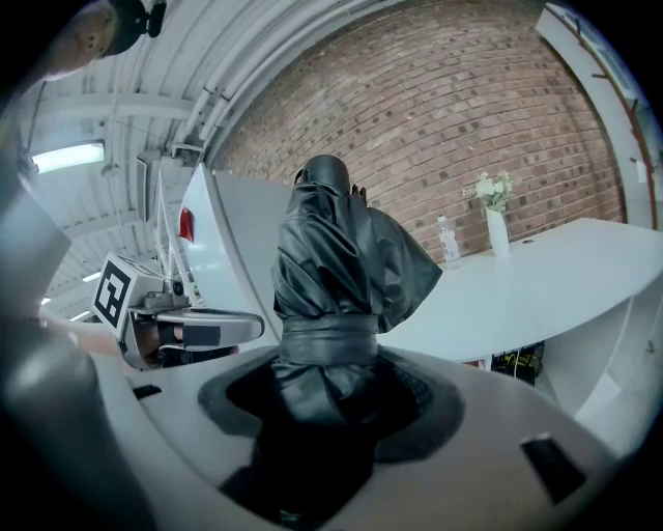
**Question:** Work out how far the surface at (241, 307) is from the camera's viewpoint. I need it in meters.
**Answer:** 0.51 meters.

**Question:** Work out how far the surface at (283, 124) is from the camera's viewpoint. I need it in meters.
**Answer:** 0.84 meters.

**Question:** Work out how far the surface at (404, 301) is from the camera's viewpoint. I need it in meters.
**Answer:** 0.10 meters.

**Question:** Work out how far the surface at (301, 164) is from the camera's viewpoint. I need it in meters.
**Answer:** 0.88 meters.

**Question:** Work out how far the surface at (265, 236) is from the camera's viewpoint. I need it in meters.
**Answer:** 0.64 meters.

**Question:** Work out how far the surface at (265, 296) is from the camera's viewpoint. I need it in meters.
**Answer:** 0.56 meters.

